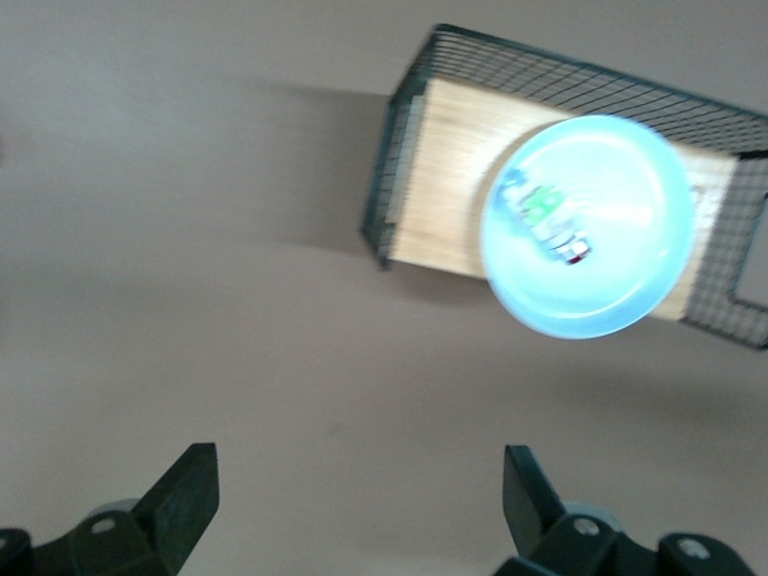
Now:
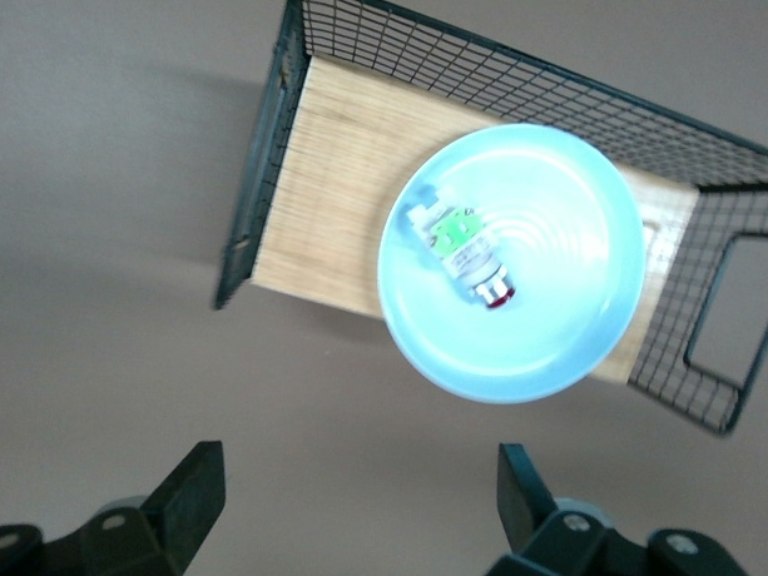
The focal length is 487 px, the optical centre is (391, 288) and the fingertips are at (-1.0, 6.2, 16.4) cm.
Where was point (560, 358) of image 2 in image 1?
[626, 302]
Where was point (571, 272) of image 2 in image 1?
[633, 232]
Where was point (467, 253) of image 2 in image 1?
[551, 221]
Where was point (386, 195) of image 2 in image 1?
[483, 180]
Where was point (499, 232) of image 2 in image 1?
[574, 203]
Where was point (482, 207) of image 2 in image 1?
[561, 184]
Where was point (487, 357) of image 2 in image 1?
[567, 303]
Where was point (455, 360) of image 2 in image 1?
[542, 306]
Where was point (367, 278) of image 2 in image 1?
[470, 246]
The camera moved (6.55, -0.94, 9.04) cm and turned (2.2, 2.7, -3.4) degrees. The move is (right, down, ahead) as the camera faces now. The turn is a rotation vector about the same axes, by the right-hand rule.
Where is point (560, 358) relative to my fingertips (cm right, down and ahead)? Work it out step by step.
Same point in image 1: (626, 302)
Lens distortion: small
Corrected for the turn = (626, 302) rotated by (-2.2, -2.7, 3.4) degrees = (597, 333)
Shift in x = 597 − 560 = 37 px
Pixels from centre = 597 − 391 = 206 px
Depth = (focal length × move right − pixels from centre × move ahead) ÷ shift = (487 × 6.55 − 206 × 9.04) ÷ 37 = (3189.85 − 1862.24) ÷ 37 = 1327.61 ÷ 37 = 35.9 cm
Right of the camera = (x − centre x) × depth ÷ focal length = (560 − 391) × 35.9 ÷ 487 = 12.5 cm
Down from the camera = (y − centre y) × depth ÷ focal length = (358 − 288) × 35.9 ÷ 487 = 5.2 cm
From the fingertips = (right, down, depth) − fingertips = (12.5, 5.2, 35.9) − (-1.0, 6.2, 16.4) = (13.5, -1.0, 19.5) cm
Is that point where the fingertips would close? no
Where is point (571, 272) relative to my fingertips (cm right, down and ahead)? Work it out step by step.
Same point in image 1: (633, 232)
Lens distortion: small
Corrected for the turn = (633, 232) rotated by (-2.2, -2.7, 3.4) degrees = (607, 265)
Shift in x = 607 − 571 = 36 px
Pixels from centre = 607 − 391 = 216 px
Depth = (focal length × move right − pixels from centre × move ahead) ÷ shift = (487 × 6.55 − 216 × 9.04) ÷ 36 = (3189.85 − 1952.64) ÷ 36 = 1237.21 ÷ 36 = 34.4 cm
Right of the camera = (x − centre x) × depth ÷ focal length = (571 − 391) × 34.4 ÷ 487 = 12.7 cm
Down from the camera = (y − centre y) × depth ÷ focal length = (272 − 288) × 34.4 ÷ 487 = -1.1 cm
From the fingertips = (right, down, depth) − fingertips = (12.7, -1.1, 34.4) − (-1.0, 6.2, 16.4) = (13.7, -7.3, 18.0) cm
Is that point where the fingertips would close? no
